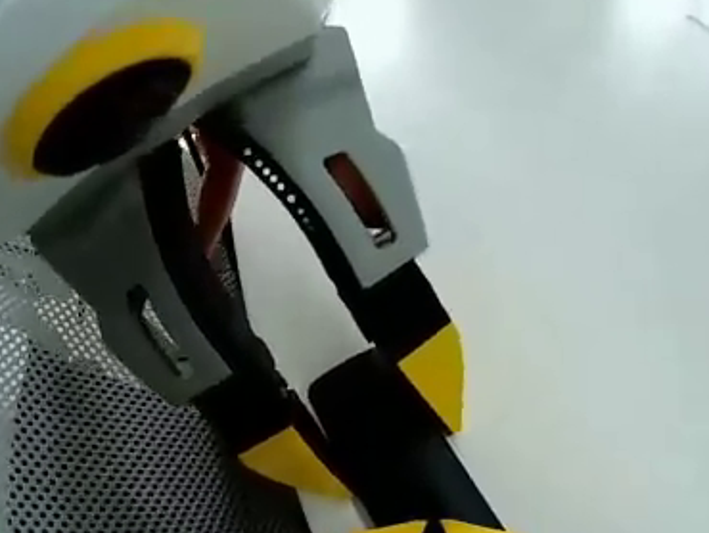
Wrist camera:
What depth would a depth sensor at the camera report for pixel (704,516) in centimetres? 8.9 cm
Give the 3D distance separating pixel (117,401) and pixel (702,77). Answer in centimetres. 49.9 cm
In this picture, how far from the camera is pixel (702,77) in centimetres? 24.4 cm
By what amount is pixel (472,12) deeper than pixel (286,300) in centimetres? 16.8 cm
